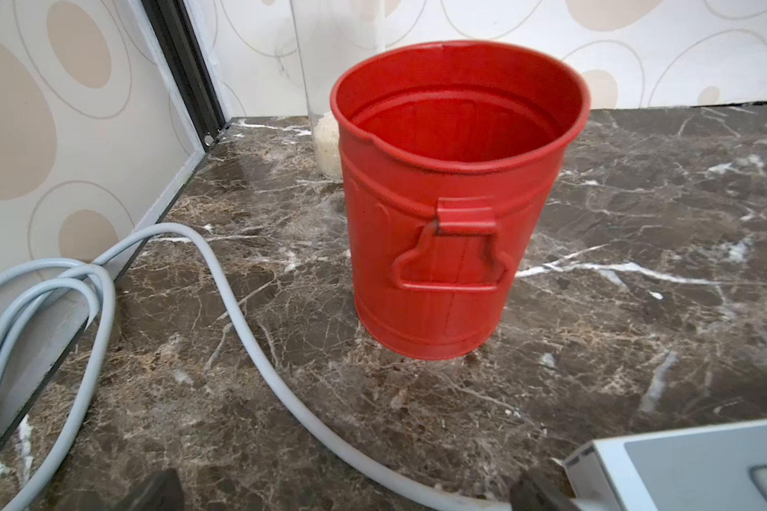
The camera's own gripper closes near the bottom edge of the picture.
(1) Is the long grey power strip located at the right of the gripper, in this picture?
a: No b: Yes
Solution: b: Yes
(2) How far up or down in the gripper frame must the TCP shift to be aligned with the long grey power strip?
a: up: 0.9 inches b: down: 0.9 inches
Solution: b: down: 0.9 inches
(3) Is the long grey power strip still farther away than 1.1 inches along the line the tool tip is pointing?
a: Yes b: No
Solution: b: No
